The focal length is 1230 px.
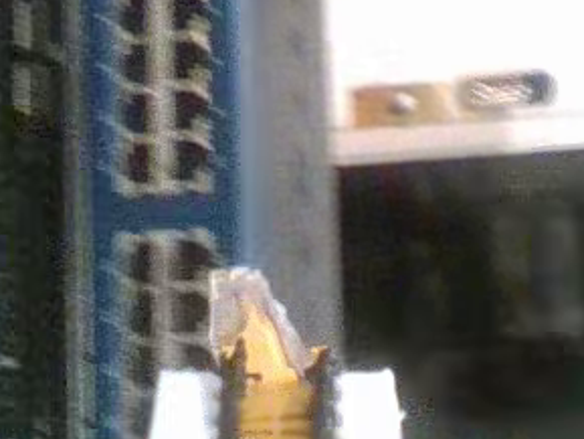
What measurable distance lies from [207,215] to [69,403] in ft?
0.198

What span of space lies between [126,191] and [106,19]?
48 millimetres

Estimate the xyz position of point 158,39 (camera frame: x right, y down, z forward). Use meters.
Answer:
(-0.037, -0.050, 0.338)

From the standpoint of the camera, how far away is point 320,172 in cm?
49.2

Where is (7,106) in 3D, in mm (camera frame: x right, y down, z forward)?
(-77, -31, 333)

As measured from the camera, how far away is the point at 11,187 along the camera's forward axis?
331 millimetres

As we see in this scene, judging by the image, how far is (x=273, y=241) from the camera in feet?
1.239

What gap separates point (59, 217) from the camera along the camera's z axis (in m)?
0.330

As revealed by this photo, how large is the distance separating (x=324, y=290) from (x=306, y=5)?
0.113 m

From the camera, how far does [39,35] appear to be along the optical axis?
335mm

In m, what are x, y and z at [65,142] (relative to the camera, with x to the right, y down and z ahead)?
(-0.061, -0.021, 0.333)

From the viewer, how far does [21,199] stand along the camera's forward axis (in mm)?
331

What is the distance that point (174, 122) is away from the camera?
13.21 inches

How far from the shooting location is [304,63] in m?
0.457

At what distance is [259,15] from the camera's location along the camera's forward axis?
36.6 cm
